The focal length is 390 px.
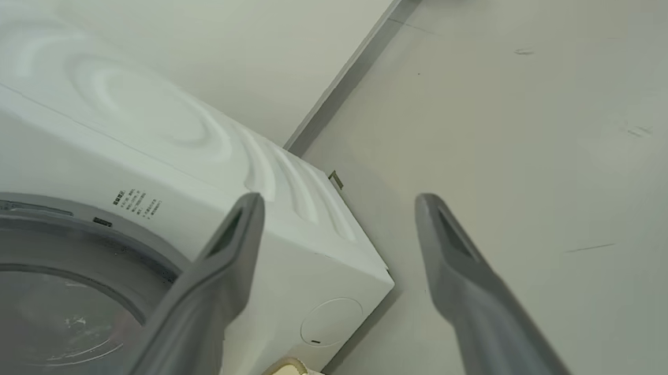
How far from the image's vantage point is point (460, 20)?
34.08 inches

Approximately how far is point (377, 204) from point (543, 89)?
352mm

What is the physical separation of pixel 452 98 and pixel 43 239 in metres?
0.690

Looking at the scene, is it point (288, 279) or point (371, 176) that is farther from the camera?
point (371, 176)

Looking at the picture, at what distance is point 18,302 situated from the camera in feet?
1.446

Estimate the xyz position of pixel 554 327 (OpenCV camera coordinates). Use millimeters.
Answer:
(249, 159, 434)

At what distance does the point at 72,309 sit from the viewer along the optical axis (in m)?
0.473

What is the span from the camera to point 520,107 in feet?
2.053

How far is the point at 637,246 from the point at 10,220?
64.5 centimetres

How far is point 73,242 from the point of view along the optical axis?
397 millimetres

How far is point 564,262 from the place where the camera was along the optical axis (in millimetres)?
459

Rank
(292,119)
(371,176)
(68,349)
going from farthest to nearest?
1. (292,119)
2. (371,176)
3. (68,349)

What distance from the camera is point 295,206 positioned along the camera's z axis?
2.116ft

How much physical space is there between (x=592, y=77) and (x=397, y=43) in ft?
1.862

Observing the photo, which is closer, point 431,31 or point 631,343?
point 631,343

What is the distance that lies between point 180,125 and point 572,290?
1.912 ft

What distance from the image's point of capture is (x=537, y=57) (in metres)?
0.647

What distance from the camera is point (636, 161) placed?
45.2 centimetres

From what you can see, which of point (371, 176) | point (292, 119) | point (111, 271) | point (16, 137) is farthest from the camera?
point (292, 119)

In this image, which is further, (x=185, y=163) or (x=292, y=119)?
(x=292, y=119)

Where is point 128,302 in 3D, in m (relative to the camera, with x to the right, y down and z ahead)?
(-0.258, 0.145, 0.466)

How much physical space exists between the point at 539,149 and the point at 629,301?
0.244m

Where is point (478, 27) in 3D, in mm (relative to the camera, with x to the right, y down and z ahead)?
(294, -328, 804)
